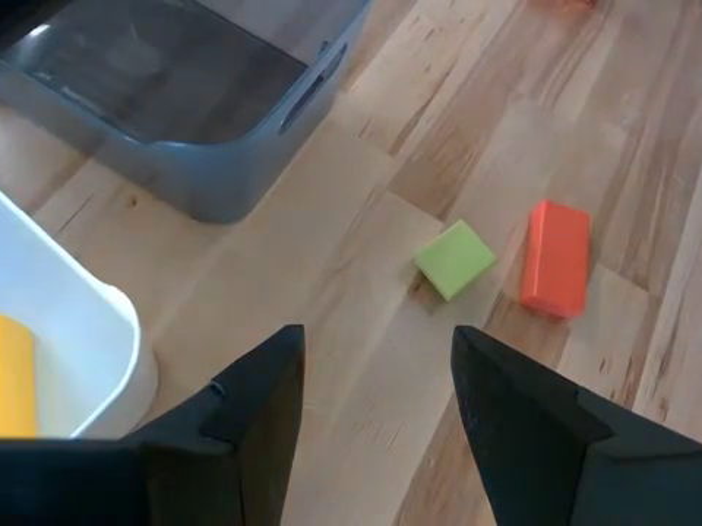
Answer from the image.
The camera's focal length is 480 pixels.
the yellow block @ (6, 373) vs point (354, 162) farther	Point (354, 162)
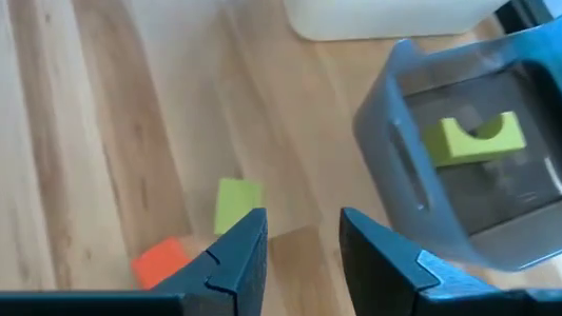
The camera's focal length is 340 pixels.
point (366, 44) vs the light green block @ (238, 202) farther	Point (366, 44)
